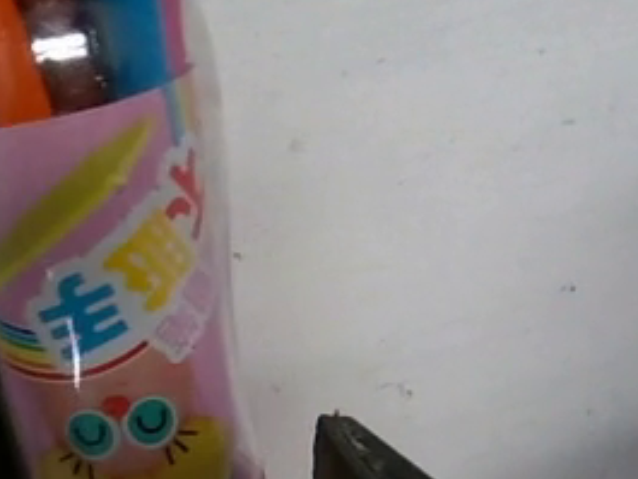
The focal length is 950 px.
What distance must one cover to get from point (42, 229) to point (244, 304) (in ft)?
0.223

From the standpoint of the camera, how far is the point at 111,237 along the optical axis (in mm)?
132

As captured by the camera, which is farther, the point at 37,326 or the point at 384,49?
the point at 384,49

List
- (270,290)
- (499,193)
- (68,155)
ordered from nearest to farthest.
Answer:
(68,155) → (270,290) → (499,193)

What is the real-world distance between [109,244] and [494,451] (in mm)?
127

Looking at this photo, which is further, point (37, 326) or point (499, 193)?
point (499, 193)

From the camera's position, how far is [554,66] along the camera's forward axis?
21.9 cm

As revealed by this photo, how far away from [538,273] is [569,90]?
0.040 meters

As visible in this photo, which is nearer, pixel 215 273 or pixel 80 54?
pixel 80 54

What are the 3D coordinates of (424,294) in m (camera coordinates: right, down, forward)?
(0.022, 0.012, 0.211)

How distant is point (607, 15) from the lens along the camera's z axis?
0.224 metres

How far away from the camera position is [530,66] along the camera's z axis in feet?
0.710

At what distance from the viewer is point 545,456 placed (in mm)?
234

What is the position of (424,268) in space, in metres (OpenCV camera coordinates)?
(0.022, 0.007, 0.210)

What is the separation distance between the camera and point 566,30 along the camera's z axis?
0.220 meters

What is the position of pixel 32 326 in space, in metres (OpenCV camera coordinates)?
(-0.042, 0.013, 0.134)

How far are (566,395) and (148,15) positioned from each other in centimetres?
14.6

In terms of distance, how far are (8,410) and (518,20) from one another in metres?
0.135

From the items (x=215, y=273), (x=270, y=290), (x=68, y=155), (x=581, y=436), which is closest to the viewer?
(x=68, y=155)

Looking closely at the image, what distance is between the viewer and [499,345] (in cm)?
22.2

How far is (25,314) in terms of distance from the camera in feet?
0.437

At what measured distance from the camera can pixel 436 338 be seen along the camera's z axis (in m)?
0.214

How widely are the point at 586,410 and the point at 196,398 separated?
0.410 feet
